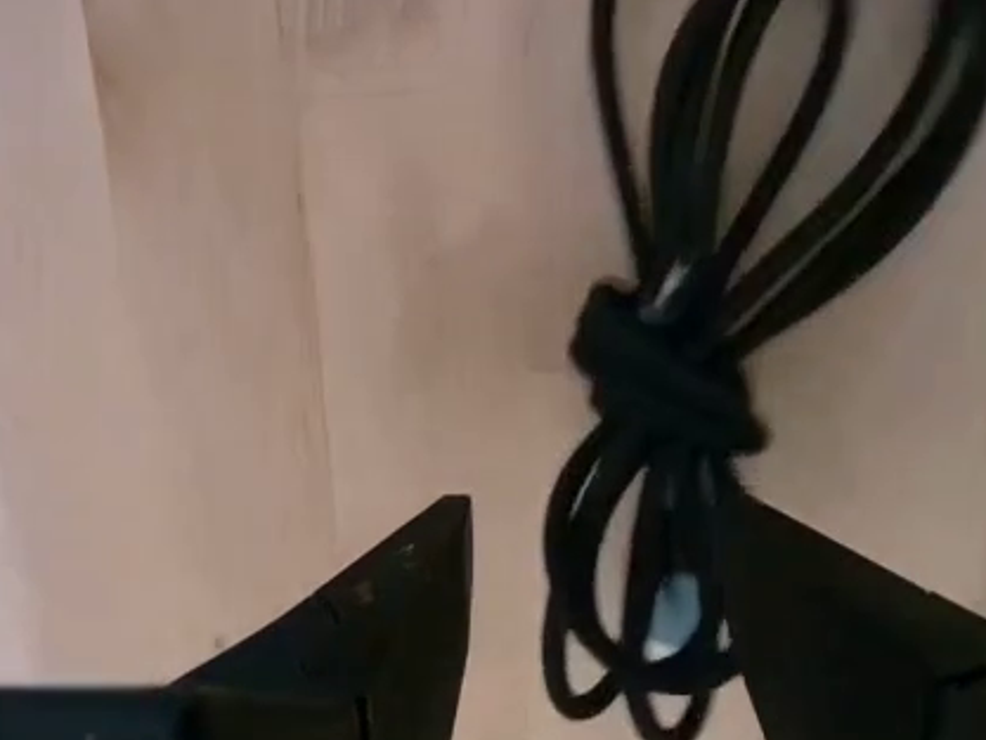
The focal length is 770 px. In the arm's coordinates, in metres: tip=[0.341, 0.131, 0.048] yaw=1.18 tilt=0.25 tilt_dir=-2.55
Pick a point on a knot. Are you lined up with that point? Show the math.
Knot: pixel (672, 381)
Going straight down, the gripper lands at: (612, 491)
Gap right in the picture ≈ 0.009 m
Gap up in the picture ≈ 0.019 m
Picture right, in the arm's axes = (cos(yaw), sin(yaw)) = (cos(1.18), sin(1.18)) = (0.381, 0.925)
Picture up, in the arm's axes = (-sin(yaw), cos(yaw)) = (-0.925, 0.381)
Move = gap right × picture right + gap up × picture up = 0.009 × (0.381, 0.925) + 0.019 × (-0.925, 0.381) = (-0.014, 0.016) m
New position = tip + move = (0.341, 0.131) + (-0.014, 0.016) = (0.327, 0.147) m
Distance to move = √((-0.014)² + 0.016²) = 0.021 m
Lined up (within 0.02 m)? 0.021 ≥ 0.02, so no
